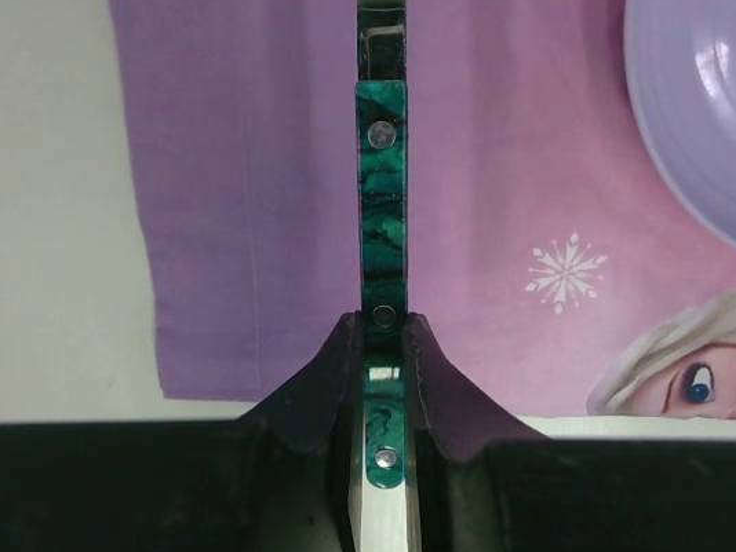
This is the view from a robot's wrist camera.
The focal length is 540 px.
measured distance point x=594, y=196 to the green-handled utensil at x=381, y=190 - 12.3 centimetres
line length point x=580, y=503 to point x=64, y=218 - 25.6 centimetres
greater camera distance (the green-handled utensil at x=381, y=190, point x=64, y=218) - Point x=64, y=218
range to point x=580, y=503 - 3.1 centimetres
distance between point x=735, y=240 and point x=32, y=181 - 28.2 centimetres
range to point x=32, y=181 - 23.2 centimetres
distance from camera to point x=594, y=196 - 21.2 centimetres
